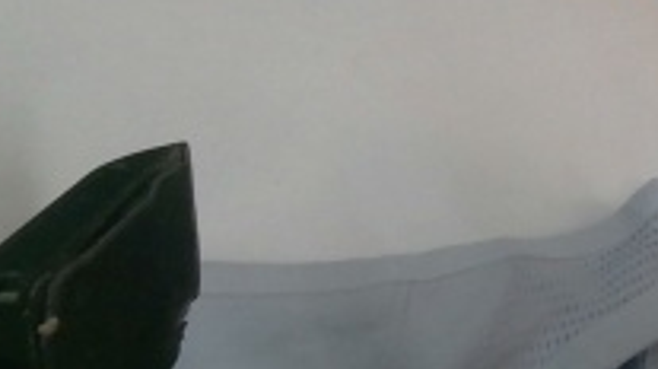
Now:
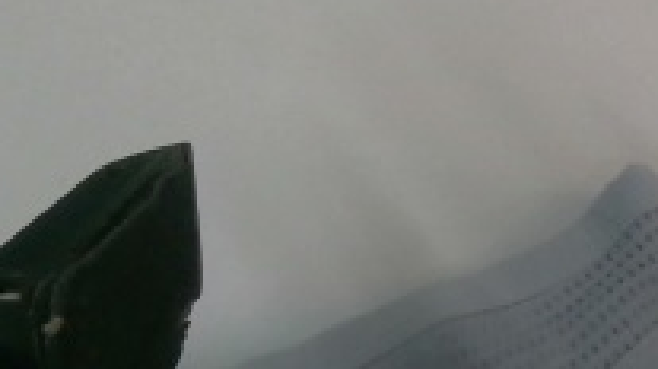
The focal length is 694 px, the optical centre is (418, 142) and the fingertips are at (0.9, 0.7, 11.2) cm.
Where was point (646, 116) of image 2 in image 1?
[655, 156]
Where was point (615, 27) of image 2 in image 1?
[636, 92]
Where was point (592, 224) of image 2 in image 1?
[623, 216]
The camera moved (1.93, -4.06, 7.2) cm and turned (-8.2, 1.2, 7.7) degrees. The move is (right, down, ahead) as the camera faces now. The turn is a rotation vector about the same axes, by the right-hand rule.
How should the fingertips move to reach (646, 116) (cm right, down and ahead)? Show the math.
Match in image 1: (655, 156)
Lens distortion: small
Corrected for the turn = (655, 156) rotated by (8.2, -1.2, -7.7) degrees = (634, 26)
Parallax in y = 26 - 116 = -90 px
Pixels from centre = 26 - 142 = -116 px
Depth = (focal length * move down - pixels from centre * move ahead) / parallax = (694 * (-4.06) - (-116) * 7.2) / (-90) = (-2817.64 - (-835.2)) / (-90) = -1982.44 / (-90) = 22.0 cm
Right of the camera = (x - centre x) * depth / focal length = (646 - 418) * 22.0 / 694 = 7.2 cm
Down from the camera = (y - centre y) * depth / focal length = (116 - 142) * 22.0 / 694 = -0.8 cm
From the fingertips = (right, down, depth) - fingertips = (7.2, -0.8, 22.0) - (0.9, 0.7, 11.2) = (6.3, -1.5, 10.8) cm
Would closing now pinch that exact spot? no
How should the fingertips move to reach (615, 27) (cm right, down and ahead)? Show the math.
Match in image 1: (636, 92)
Lens distortion: small
Corrected for the turn = (636, 92) rotated by (8.2, -1.2, -7.7) degrees = (610, -37)
Parallax in y = -37 - 27 = -64 px
Pixels from centre = -37 - 142 = -179 px
Depth = (focal length * move down - pixels from centre * move ahead) / parallax = (694 * (-4.06) - (-179) * 7.2) / (-64) = (-2817.64 - (-1288.8)) / (-64) = -1528.84 / (-64) = 23.9 cm
Right of the camera = (x - centre x) * depth / focal length = (615 - 418) * 23.9 / 694 = 6.8 cm
Down from the camera = (y - centre y) * depth / focal length = (27 - 142) * 23.9 / 694 = -4.0 cm
From the fingertips = (right, down, depth) - fingertips = (6.8, -4.0, 23.9) - (0.9, 0.7, 11.2) = (5.9, -4.7, 12.7) cm
Would closing now pinch that exact spot? no
